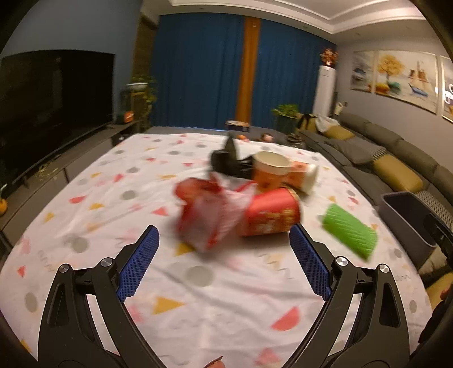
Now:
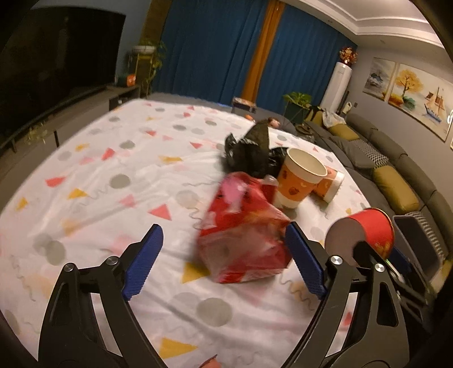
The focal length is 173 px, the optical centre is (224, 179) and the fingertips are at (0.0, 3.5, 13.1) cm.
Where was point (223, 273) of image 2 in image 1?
[206, 248]
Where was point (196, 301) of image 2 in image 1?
[185, 268]
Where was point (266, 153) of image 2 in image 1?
[236, 158]
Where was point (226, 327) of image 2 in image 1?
[209, 288]
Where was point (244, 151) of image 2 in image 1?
[220, 161]
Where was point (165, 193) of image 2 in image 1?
[163, 200]
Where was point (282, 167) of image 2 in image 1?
[254, 167]
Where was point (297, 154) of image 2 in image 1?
[264, 155]
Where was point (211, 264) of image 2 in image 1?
[197, 242]
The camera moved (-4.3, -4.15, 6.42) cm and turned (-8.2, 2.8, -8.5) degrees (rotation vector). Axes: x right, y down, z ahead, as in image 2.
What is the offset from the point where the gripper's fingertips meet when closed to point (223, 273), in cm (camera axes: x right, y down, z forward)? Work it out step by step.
In image 1: (206, 248)
Lens distortion: too large to triangulate
Estimated depth ≈ 14.3 cm
Right of the camera ≈ -0.1 cm
Down from the camera ≈ 8.7 cm
Offset = (right, down, depth) − fingertips = (-0.1, 8.7, 14.3) − (0.0, 3.5, 13.1) = (-0.1, 5.2, 1.2) cm
Between the fingers? no
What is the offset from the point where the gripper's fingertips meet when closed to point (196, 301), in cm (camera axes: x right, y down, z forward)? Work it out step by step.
In image 1: (185, 268)
Lens distortion: too large to triangulate
Estimated depth ≈ 12.8 cm
Right of the camera ≈ -2.6 cm
Down from the camera ≈ 11.2 cm
Offset = (right, down, depth) − fingertips = (-2.6, 11.2, 12.8) − (0.0, 3.5, 13.1) = (-2.6, 7.7, -0.3) cm
Between the fingers? no
